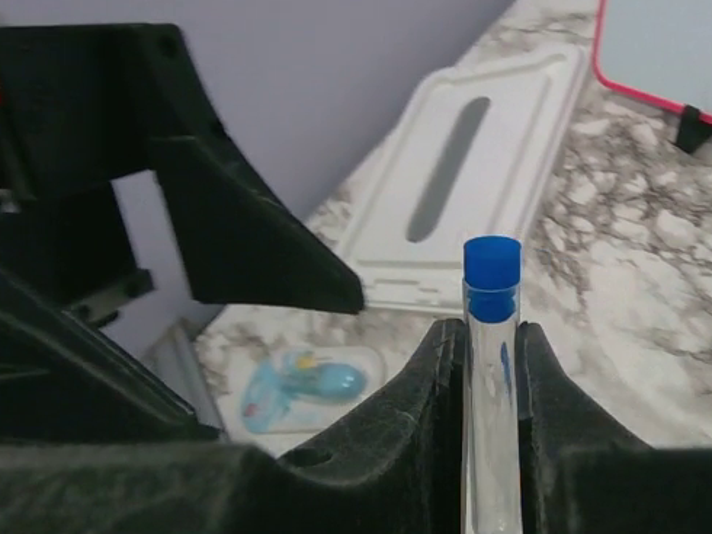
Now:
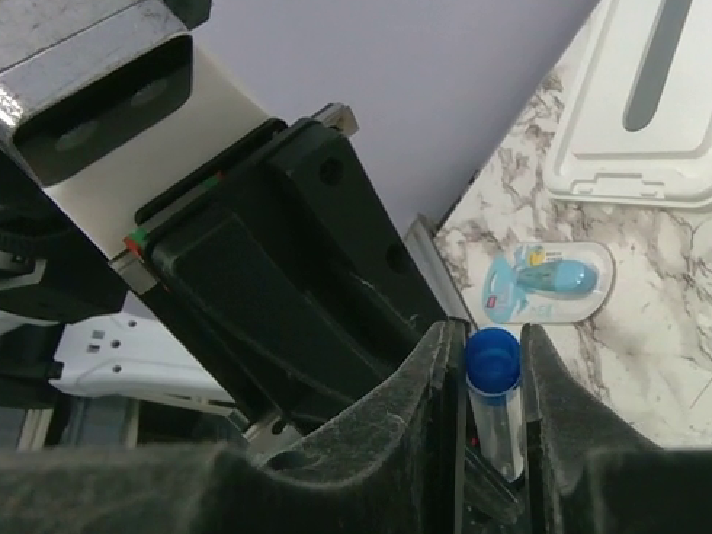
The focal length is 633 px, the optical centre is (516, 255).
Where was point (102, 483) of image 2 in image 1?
on the gripper
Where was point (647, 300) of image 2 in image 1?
hidden
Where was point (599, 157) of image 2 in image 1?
[380, 265]
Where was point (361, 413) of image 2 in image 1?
on the gripper
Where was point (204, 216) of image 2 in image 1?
moved
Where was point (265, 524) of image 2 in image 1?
on the gripper
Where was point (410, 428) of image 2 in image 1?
on the gripper
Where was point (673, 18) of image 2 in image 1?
[459, 147]
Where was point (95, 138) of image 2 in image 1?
out of view
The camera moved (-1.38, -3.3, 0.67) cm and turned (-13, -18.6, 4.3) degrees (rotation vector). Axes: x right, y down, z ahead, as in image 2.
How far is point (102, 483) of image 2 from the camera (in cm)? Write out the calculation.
In image 1: it moves with the camera, so can't triangulate
Depth ≈ 3.3 cm
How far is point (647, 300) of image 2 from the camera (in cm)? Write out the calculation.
In image 1: hidden, so can't triangulate
Depth ≈ 47.7 cm
